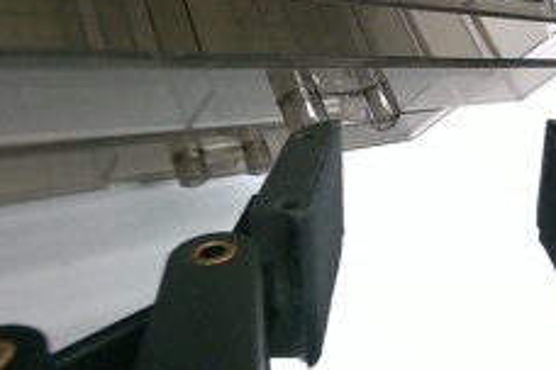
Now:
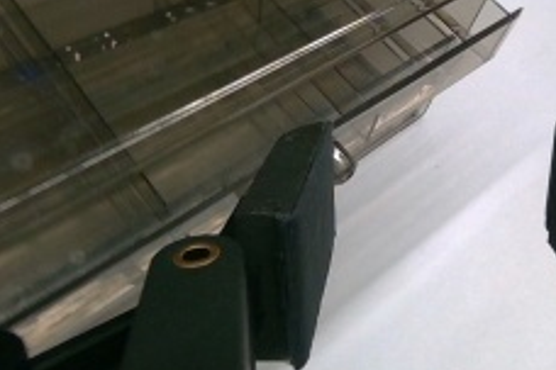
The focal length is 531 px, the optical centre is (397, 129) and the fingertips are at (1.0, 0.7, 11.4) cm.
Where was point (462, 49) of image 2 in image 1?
[494, 66]
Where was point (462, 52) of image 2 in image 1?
[493, 68]
